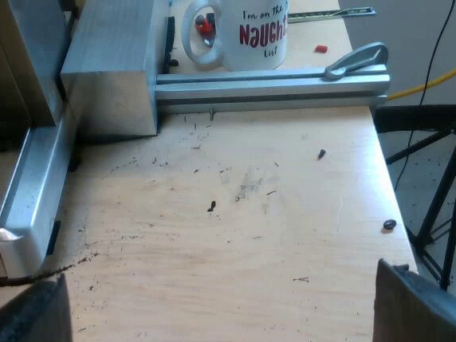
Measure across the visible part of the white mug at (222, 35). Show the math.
Actual size ~ 11.4 cm
Endpoints: (182, 35), (286, 35)
Size in pixels = 286 - 182 = 104 px
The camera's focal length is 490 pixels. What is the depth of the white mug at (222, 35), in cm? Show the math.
Distance = focal length * actual size / size in pixels = 490 * 11.4 / 104 = 53.7 cm
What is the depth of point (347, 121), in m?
0.492
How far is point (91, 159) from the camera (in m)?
0.480
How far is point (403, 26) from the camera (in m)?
1.263
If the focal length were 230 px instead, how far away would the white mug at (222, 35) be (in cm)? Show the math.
Distance = focal length * actual size / size in pixels = 230 * 11.4 / 104 = 25.2 cm
